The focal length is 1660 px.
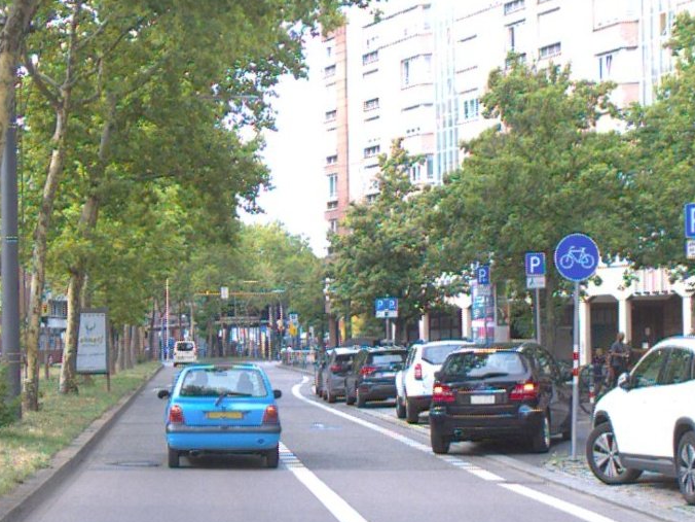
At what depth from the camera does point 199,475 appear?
21004mm

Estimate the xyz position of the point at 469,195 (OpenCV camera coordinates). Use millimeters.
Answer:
(2658, -1364, 36856)

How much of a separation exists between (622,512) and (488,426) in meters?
8.63

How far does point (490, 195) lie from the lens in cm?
3724

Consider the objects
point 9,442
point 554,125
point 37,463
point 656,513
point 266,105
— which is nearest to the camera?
point 656,513

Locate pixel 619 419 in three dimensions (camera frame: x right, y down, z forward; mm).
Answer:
(3065, 1713, 19094)

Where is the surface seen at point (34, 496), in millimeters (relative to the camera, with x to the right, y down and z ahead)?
(-3040, 2178, 15894)

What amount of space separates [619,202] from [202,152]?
64.4ft

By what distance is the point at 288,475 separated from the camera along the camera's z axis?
21051 mm

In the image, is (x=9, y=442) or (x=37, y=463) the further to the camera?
(x=9, y=442)

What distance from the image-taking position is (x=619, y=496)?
17782 mm

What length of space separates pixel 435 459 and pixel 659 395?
20.7 ft

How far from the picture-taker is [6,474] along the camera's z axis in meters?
17.7

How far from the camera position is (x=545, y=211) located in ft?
123

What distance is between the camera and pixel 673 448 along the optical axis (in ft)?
57.4

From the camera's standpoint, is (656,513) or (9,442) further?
(9,442)

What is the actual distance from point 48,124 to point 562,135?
43.3 ft

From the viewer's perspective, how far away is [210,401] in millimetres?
22014

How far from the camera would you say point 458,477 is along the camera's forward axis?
68.8 ft

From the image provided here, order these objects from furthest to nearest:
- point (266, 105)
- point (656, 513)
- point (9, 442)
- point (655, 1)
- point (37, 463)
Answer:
point (655, 1)
point (266, 105)
point (9, 442)
point (37, 463)
point (656, 513)

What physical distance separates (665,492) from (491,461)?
5.97 metres

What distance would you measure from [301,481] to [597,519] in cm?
541

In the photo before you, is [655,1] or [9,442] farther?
[655,1]
